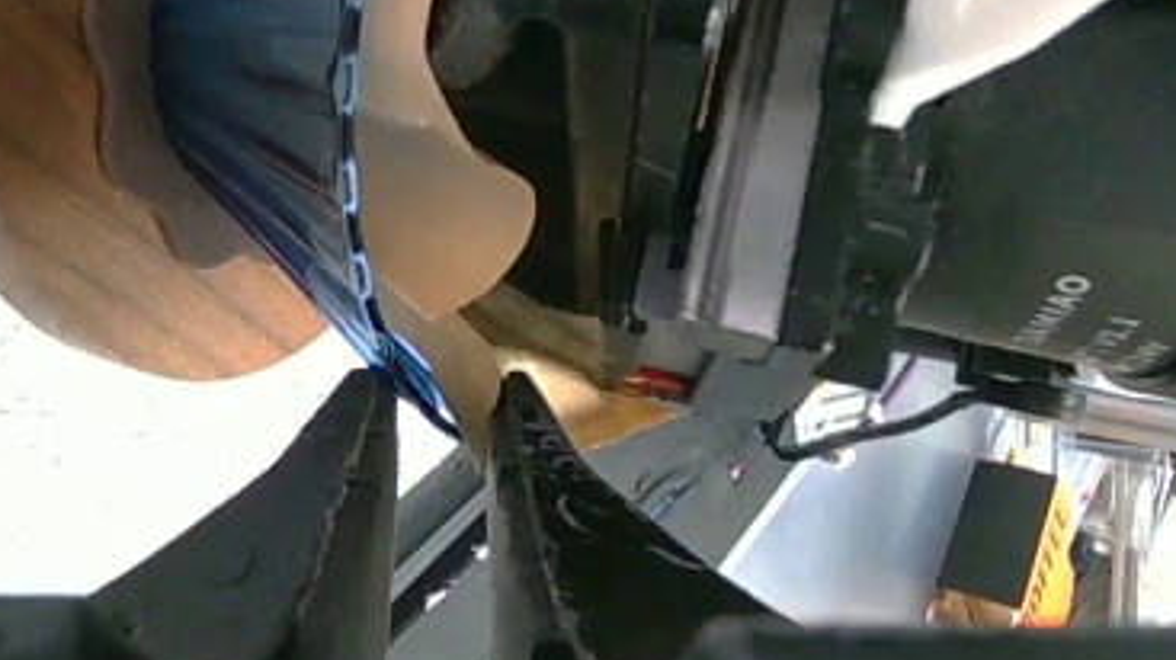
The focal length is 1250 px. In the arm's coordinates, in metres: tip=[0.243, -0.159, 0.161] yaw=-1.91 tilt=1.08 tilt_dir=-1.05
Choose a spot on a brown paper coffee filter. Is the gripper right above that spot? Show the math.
Brown paper coffee filter: at (450, 216)
Going straight down, the gripper lands at: (204, 338)
Offset right in the image: about -0.017 m (measured parallel to the ground, though from here the point appears right of the landing spot)
Offset up in the image: about 0.025 m
Image right, in the arm's axes = (cos(yaw), sin(yaw)) = (cos(-1.91), sin(-1.91)) = (-0.333, -0.943)
Image up, in the arm's axes = (-sin(yaw), cos(yaw)) = (0.943, -0.333)
Move = offset right * image right + offset up * image up = -0.017 * (-0.333, -0.943) + 0.025 * (0.943, -0.333) = (0.029, 0.008) m
Target = tip + move = (0.243, -0.159) + (0.029, 0.008) = (0.272, -0.151) m
Length of the move = sqrt(0.029^2 + 0.008^2) = 0.030 m
Lined up (within 0.02 m)? 0.030 >= 0.02, so no
